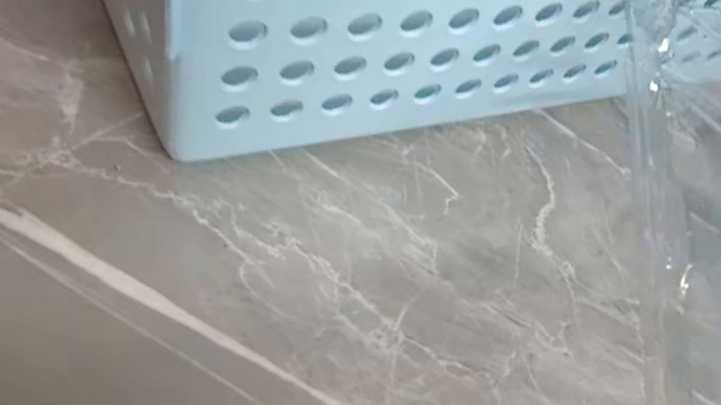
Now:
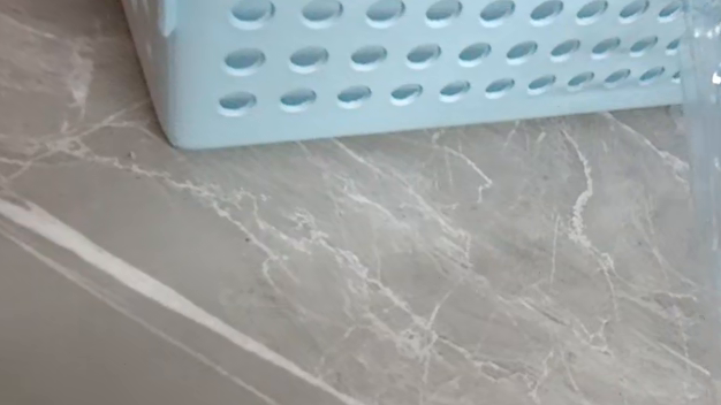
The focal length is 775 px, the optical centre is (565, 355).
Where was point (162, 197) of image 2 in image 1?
[146, 206]
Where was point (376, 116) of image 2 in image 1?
[355, 121]
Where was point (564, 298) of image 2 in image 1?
[526, 303]
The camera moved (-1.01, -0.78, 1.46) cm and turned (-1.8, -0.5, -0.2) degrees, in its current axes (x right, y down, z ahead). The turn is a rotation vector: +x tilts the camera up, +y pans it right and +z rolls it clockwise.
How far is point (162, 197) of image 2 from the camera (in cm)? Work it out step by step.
Match in image 1: (146, 206)
Lens distortion: small, but non-square pixels can throw off triangulation
Depth by eye ≈ 19.3 cm
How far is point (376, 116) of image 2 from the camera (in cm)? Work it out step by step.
Match in image 1: (355, 121)
Lens distortion: small, but non-square pixels can throw off triangulation
Depth by eye ≈ 21.2 cm
